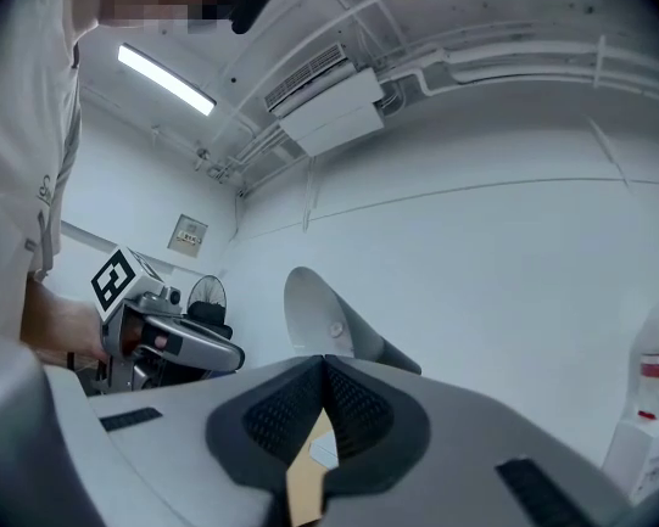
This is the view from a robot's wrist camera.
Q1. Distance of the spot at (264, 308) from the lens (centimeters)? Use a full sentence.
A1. Along the camera's viewing axis, the spot at (264, 308) is 175.8 cm out.

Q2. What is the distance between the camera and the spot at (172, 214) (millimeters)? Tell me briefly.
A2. The spot at (172, 214) is at a depth of 2182 mm.

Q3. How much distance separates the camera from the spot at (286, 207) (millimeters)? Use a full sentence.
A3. The range from the camera to the spot at (286, 207) is 2152 mm.

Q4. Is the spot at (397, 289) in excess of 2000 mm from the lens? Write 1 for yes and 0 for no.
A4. 0

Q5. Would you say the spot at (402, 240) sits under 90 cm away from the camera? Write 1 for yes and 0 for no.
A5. 0

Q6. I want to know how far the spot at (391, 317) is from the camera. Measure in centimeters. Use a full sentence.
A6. From the viewpoint of this photo, the spot at (391, 317) is 102.1 cm away.

